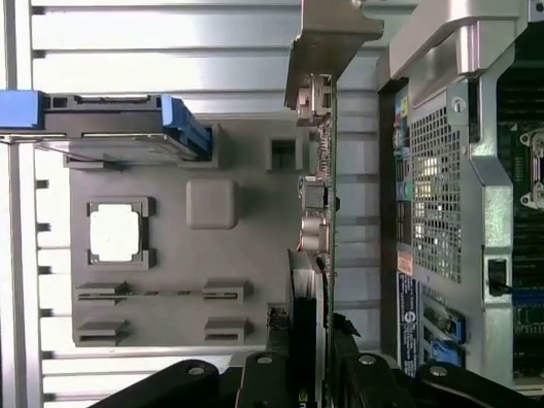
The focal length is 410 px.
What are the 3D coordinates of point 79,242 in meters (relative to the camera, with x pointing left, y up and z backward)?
(0.174, -0.035, -0.374)

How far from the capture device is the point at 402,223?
0.349 metres

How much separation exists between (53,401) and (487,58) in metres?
0.456

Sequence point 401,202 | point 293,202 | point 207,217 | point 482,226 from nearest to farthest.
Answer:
point 482,226, point 207,217, point 401,202, point 293,202

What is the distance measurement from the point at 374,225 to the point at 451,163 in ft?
0.467

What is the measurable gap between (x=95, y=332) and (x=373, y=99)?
0.329 meters

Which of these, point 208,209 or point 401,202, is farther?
point 401,202

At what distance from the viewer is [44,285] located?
1.266ft

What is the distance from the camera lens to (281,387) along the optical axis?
0.092 m

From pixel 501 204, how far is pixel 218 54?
28.1cm

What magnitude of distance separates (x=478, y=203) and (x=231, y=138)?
230mm

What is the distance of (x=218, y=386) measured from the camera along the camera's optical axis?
0.100 meters

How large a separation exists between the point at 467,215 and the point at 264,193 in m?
0.192

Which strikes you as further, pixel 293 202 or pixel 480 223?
pixel 293 202

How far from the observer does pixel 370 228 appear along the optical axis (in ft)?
1.255

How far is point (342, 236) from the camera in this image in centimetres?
38.4

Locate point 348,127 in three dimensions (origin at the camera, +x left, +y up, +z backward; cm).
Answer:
(-7.3, 7.3, -38.2)

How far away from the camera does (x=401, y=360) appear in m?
0.367

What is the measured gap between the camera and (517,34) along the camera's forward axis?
0.696 ft

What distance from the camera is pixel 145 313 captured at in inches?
14.98

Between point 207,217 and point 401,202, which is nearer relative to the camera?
point 207,217

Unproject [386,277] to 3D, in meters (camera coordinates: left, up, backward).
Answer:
(-0.105, -0.067, -0.366)

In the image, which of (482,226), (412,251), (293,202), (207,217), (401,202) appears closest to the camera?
(482,226)
